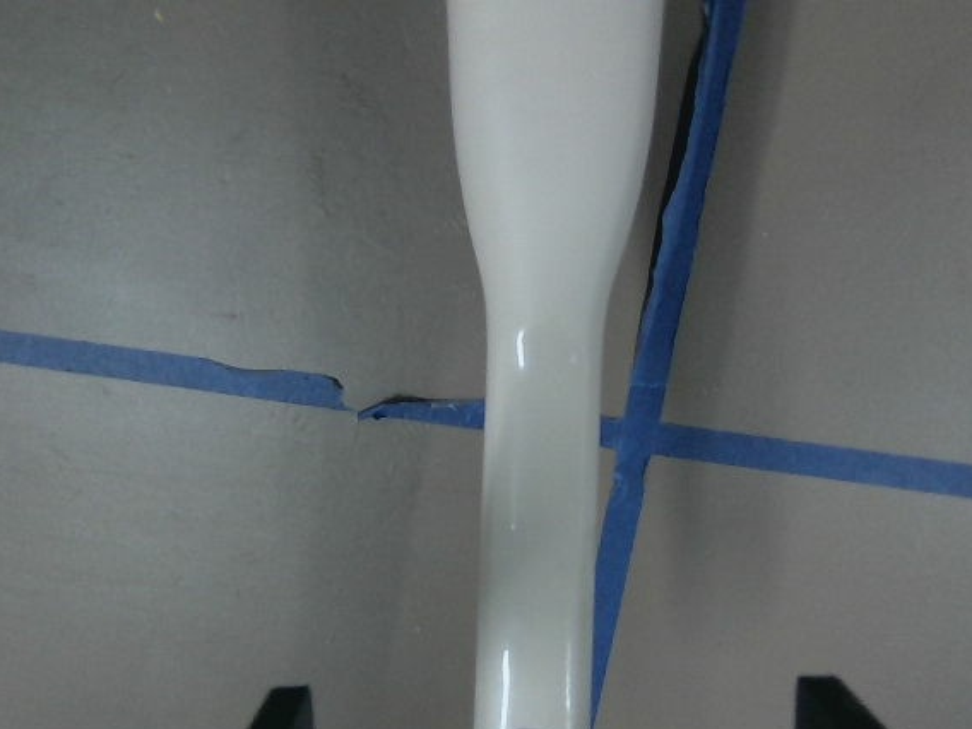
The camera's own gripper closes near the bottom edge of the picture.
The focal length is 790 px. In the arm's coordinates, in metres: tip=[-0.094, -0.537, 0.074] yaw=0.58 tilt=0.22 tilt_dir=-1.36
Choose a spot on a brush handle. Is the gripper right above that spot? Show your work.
Brush handle: pixel (551, 76)
Going straight down, the gripper lands at: (548, 699)
Offset right in the picture: about 0.002 m
Offset up in the picture: about 0.117 m
Picture right, in the arm's axes = (cos(yaw), sin(yaw)) = (cos(0.58), sin(0.58)) = (0.836, 0.548)
Picture up, in the arm's axes = (-sin(yaw), cos(yaw)) = (-0.548, 0.836)
Move = offset right * picture right + offset up * picture up = 0.002 * (0.836, 0.548) + 0.117 * (-0.548, 0.836) = (-0.062, 0.099) m
Goal = tip + move = (-0.094, -0.537) + (-0.062, 0.099) = (-0.156, -0.438) m
Distance to move = sqrt((-0.062)^2 + 0.099^2) = 0.117 m
Lined up (within 0.02 m)? 0.117 >= 0.02, so no
